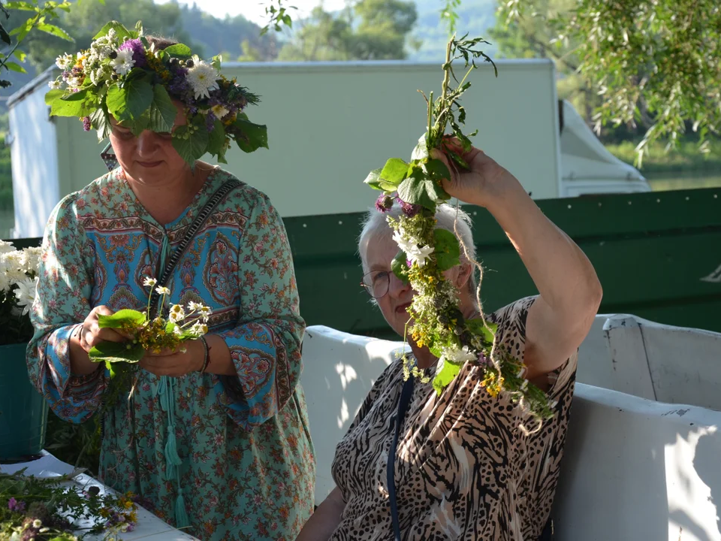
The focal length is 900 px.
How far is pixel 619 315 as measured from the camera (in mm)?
3814

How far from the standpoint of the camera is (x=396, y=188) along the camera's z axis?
69.5 inches

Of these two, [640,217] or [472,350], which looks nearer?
[472,350]

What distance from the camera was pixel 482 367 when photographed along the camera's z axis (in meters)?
1.82

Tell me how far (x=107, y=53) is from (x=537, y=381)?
1406mm

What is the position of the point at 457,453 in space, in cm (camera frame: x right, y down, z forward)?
(22, 41, 201)

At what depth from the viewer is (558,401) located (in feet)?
6.64

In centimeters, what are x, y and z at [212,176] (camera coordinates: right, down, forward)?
(-42, -27, 255)

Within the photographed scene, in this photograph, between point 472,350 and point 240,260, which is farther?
point 240,260

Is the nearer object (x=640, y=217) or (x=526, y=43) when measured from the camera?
(x=640, y=217)

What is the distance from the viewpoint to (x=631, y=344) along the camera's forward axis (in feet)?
12.2

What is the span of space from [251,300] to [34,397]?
75cm

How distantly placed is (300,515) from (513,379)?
3.58 feet

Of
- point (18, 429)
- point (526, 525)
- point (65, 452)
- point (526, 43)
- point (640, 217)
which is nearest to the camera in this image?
point (526, 525)

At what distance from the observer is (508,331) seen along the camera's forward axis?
1945 millimetres

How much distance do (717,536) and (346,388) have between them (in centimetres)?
210

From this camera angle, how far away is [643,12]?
294 inches

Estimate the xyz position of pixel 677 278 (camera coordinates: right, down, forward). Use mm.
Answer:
(2440, 61, 6893)

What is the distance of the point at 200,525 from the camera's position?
2427 mm

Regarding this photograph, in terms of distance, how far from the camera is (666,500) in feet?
6.59

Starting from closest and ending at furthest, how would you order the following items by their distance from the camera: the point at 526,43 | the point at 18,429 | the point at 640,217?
the point at 18,429, the point at 640,217, the point at 526,43

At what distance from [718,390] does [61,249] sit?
239cm

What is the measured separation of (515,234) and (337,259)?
4103 mm
